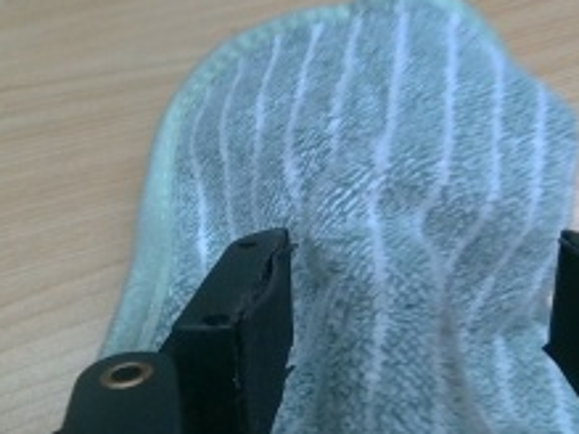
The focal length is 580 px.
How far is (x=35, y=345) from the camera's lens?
172 mm

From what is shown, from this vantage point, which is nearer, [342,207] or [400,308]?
[400,308]

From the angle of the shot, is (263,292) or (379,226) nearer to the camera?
(263,292)

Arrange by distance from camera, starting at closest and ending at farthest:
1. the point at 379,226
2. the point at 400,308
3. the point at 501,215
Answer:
the point at 400,308, the point at 379,226, the point at 501,215

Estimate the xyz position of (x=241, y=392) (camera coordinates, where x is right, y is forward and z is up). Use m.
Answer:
(-0.006, 0.073, -0.022)

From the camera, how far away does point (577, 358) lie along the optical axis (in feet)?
0.283

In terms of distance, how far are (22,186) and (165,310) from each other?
0.080m

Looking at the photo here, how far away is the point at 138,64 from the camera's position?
24.1 centimetres

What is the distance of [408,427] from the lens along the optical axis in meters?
0.093

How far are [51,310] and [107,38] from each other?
12.6cm

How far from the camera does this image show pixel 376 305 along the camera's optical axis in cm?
11.1

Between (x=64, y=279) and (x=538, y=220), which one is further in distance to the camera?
(x=64, y=279)

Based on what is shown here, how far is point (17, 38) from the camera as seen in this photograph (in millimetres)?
257

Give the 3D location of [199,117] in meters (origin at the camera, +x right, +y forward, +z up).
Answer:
(-0.030, 0.204, 0.034)

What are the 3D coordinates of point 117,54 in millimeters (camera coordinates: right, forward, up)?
(-68, 246, 65)

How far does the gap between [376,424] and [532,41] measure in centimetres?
19.2

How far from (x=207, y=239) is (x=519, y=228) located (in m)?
0.090

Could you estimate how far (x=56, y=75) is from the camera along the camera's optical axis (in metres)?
0.241

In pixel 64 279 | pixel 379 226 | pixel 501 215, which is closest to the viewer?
pixel 379 226

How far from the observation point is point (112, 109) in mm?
226

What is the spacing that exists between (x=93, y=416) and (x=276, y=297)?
0.034 m

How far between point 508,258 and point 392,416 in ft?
0.246

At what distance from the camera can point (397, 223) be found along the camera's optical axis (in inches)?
5.33
